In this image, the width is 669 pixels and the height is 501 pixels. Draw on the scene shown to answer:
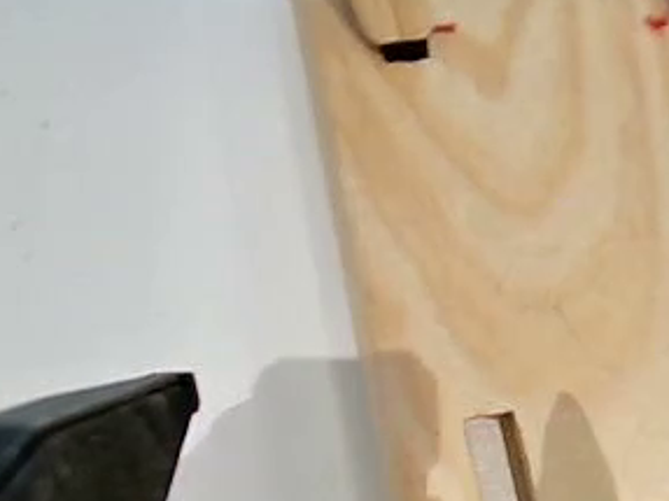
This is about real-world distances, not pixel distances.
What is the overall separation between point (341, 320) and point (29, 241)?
3.20 inches

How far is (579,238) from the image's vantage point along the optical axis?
16.5 centimetres

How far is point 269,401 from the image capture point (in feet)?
0.576

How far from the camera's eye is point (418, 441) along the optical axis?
0.146 m

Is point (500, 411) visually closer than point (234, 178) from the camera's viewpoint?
Yes

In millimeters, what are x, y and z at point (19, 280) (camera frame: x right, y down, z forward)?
(-77, 9, 195)

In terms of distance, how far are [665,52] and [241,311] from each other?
0.133 m

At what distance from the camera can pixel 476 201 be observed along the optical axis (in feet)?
0.560

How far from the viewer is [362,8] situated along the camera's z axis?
0.183 metres

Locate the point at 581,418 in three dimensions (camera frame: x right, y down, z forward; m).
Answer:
(0.054, 0.036, 0.146)

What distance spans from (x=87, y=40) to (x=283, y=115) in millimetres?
59

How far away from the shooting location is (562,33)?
7.55 inches

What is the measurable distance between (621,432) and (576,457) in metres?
0.012

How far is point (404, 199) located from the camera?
172 mm

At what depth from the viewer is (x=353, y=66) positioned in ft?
0.622

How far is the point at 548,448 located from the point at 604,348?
2.7 cm

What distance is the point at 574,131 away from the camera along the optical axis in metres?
0.178

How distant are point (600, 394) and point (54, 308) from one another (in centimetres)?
13.5

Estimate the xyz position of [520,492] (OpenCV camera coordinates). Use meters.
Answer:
(0.039, 0.051, 0.140)
